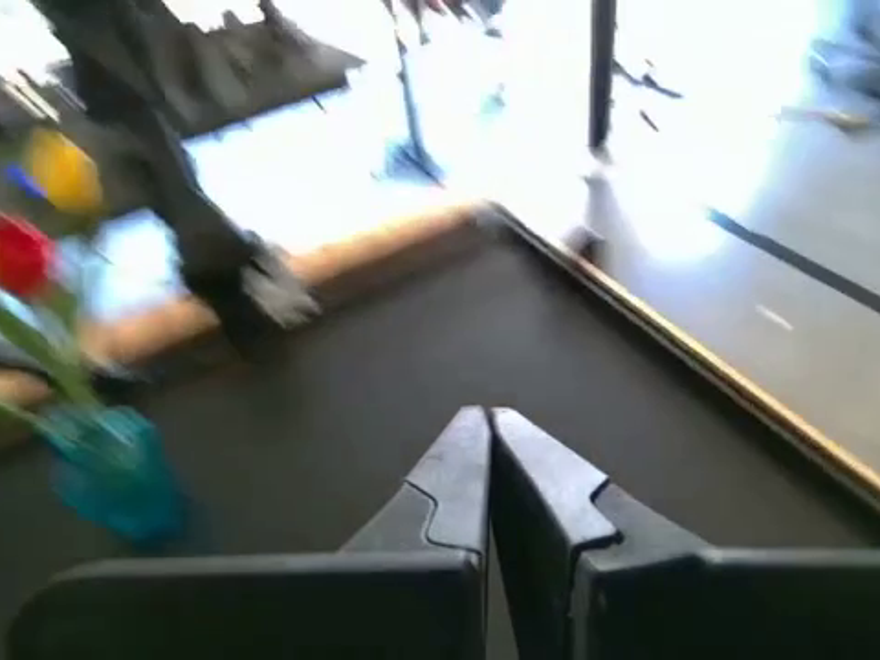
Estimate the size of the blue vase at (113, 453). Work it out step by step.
True size: about 11.1 cm
Endpoints: (112, 407), (116, 532)
Size in pixels = sqrt((116 - 112)^2 + (532 - 407)^2) = 125 px
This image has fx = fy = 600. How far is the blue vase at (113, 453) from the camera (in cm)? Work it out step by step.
Depth = focal length * true size / size in pixels = 600 * 11.1 / 125 = 53.3 cm
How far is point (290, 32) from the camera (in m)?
1.123
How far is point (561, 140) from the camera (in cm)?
287.4
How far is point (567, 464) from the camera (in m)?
0.080
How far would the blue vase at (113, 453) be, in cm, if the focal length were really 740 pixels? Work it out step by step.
Depth = focal length * true size / size in pixels = 740 * 11.1 / 125 = 65.7 cm
